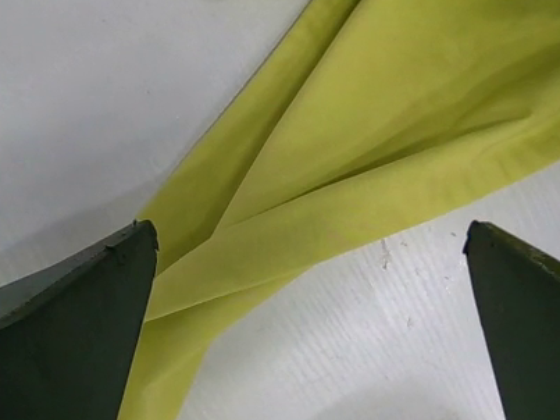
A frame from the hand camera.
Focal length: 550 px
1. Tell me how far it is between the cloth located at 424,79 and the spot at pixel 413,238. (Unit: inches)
3.1in
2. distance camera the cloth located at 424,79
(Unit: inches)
9.8in
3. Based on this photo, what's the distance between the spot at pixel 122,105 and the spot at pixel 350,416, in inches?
7.3in
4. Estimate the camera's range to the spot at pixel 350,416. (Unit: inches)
10.9in
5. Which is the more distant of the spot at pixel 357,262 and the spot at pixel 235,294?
The spot at pixel 357,262
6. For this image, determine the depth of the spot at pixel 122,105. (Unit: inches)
9.7in
